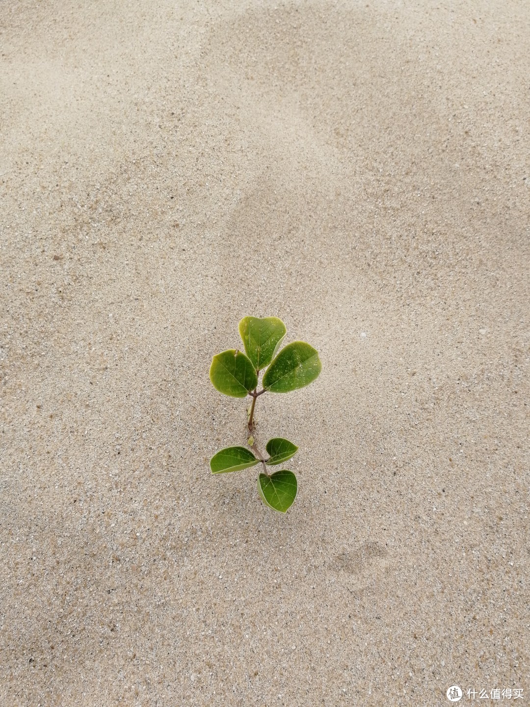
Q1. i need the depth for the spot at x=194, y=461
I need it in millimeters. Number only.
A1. 564

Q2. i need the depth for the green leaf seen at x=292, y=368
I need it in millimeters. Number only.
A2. 495

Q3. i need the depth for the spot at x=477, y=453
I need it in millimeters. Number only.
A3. 576

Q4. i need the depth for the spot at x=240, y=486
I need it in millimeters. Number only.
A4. 560

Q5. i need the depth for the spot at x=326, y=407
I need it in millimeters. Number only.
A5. 590

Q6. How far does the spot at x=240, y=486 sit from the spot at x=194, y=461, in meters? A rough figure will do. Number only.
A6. 0.05

